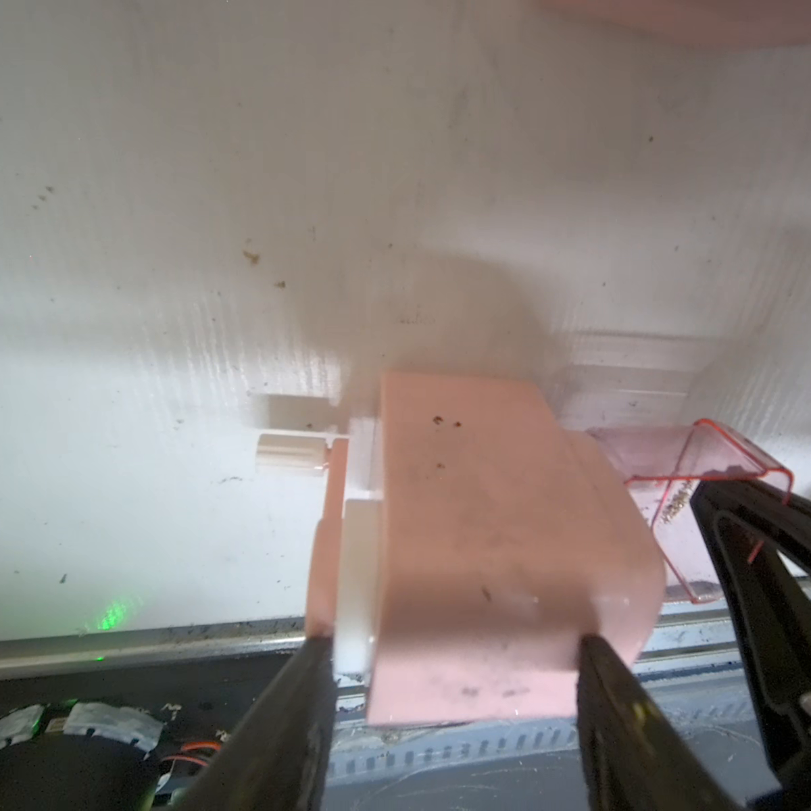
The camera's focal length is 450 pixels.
How far ahead, along the approach direction, is the sharpener at pixel 483,534 from the gripper fingers? Around 0.3 inches
Homework: in the wrist camera image, how far above or below the gripper axis is the sharpener at pixel 483,534? 1.0 inches up
Give the horizontal offset in the image from the fingertips to the sharpener at pixel 483,534. 0.2 inches to the right
